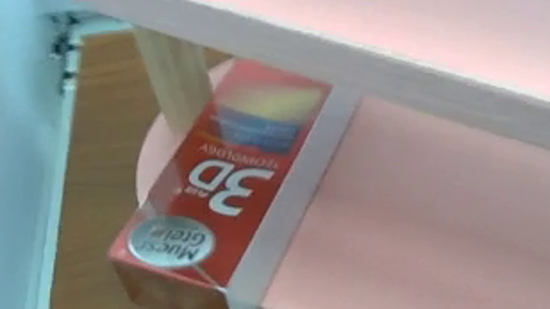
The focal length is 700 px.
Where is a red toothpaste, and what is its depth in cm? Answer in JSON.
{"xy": [202, 247], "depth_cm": 28.8}
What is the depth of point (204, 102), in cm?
35.6
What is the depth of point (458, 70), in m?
0.16
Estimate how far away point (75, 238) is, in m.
0.38
